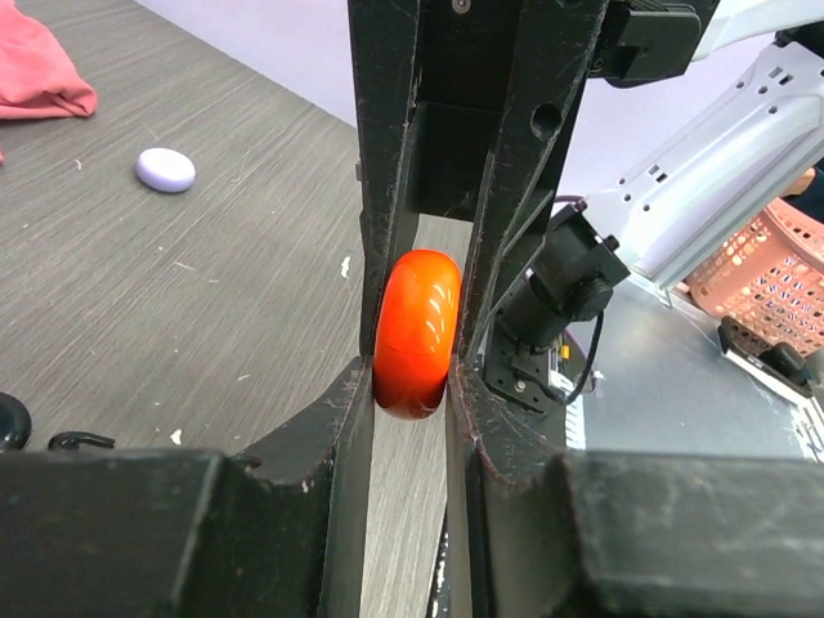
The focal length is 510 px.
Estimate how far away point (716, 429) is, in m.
0.60
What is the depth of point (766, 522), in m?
0.03
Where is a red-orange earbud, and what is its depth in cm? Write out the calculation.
Pixel: (419, 309)
Endpoints: (399, 418), (431, 249)
Size in pixels = sqrt((431 - 399)^2 + (418 - 249)^2) = 172 px
Physical size: about 4.5 cm
Depth = focal length * physical size / size in pixels = 510 * 4.5 / 172 = 13.3 cm
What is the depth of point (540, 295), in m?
0.49
